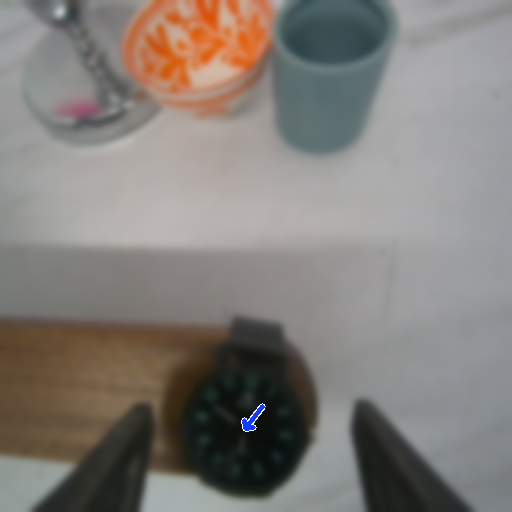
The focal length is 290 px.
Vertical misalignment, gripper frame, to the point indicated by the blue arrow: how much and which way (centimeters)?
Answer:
0.2 down
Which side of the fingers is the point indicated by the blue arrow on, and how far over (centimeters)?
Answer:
0.2 to the left
